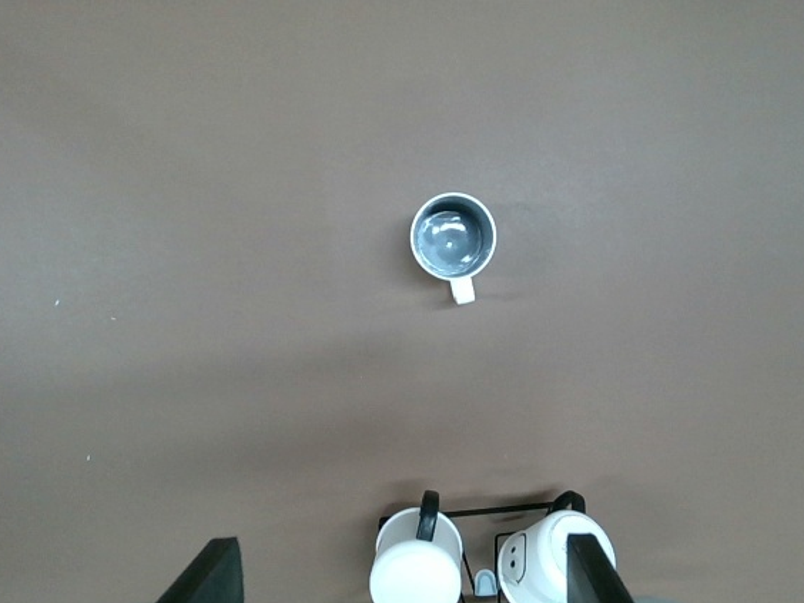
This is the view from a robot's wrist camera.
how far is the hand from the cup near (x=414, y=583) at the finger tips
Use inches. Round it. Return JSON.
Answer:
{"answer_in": 15}
